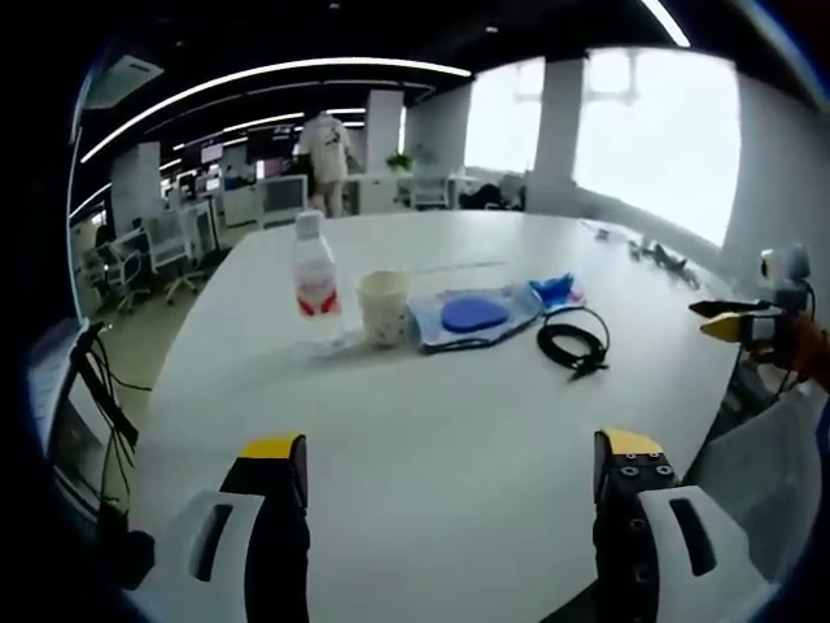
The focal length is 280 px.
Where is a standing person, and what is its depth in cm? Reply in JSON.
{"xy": [326, 153], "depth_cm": 201.6}
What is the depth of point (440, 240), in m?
0.766
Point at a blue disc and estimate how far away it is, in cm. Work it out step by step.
Pixel: (474, 313)
Endpoints: (441, 314), (509, 314)
Span in the image = 509 − 441 = 68 px
True span ≈ 10.7 cm
Distance = focal length × true span / span in the image = 280 × 10.7 / 68 = 44.1 cm
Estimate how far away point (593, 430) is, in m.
0.256
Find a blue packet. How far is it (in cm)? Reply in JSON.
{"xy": [555, 291], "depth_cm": 49.5}
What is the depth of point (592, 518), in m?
0.170
